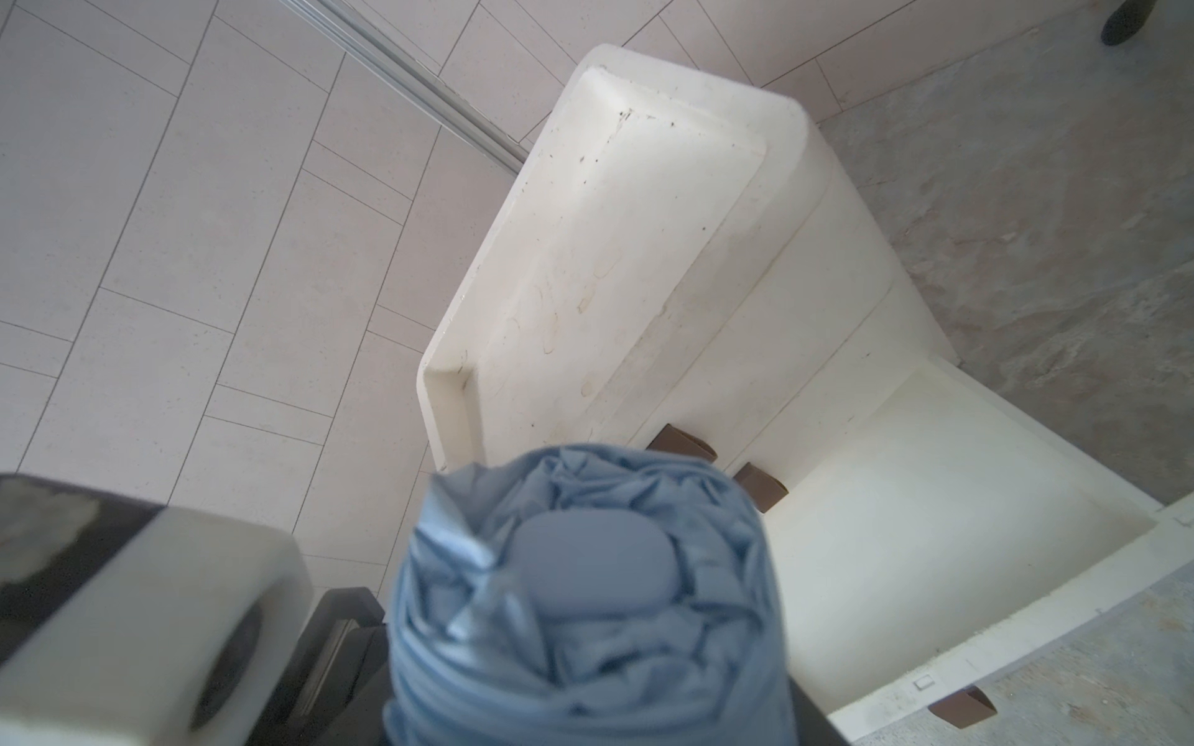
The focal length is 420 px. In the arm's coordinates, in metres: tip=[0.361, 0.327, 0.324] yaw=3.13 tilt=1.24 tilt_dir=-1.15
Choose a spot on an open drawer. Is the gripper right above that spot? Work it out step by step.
Open drawer: pixel (937, 503)
Where the gripper would land: (920, 662)
Gap right in the picture ≈ 0.021 m
Gap up in the picture ≈ 0.089 m
Picture right, in the arm's axes = (cos(yaw), sin(yaw)) = (cos(3.13), sin(3.13)) = (-1.000, 0.012)
Picture up, in the arm's axes = (-sin(yaw), cos(yaw)) = (-0.012, -1.000)
Move = gap right · picture right + gap up · picture up = 0.021 · (-1.000, 0.012) + 0.089 · (-0.012, -1.000) = (-0.022, -0.089) m
New position = tip + move = (0.361, 0.327) + (-0.022, -0.089) = (0.339, 0.238) m
Distance to move = √((-0.022)² + (-0.089)²) = 0.092 m
Lined up (within 0.02 m)? 0.092 ≥ 0.02, so no
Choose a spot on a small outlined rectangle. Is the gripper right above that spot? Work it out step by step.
Small outlined rectangle: pixel (925, 681)
Where the gripper would land: (920, 662)
Gap right in the picture ≈ -0.001 m
Gap up in the picture ≈ -0.008 m
Picture right, in the arm's axes = (cos(yaw), sin(yaw)) = (cos(3.13), sin(3.13)) = (-1.000, 0.012)
Picture up, in the arm's axes = (-sin(yaw), cos(yaw)) = (-0.012, -1.000)
Move = gap right · picture right + gap up · picture up = -0.001 · (-1.000, 0.012) + (-0.008) · (-0.012, -1.000) = (0.001, 0.008) m
New position = tip + move = (0.361, 0.327) + (0.001, 0.008) = (0.362, 0.335) m
Distance to move = √(0.001² + 0.008²) = 0.008 m
Lined up (within 0.02 m)? 0.008 < 0.02, so yes
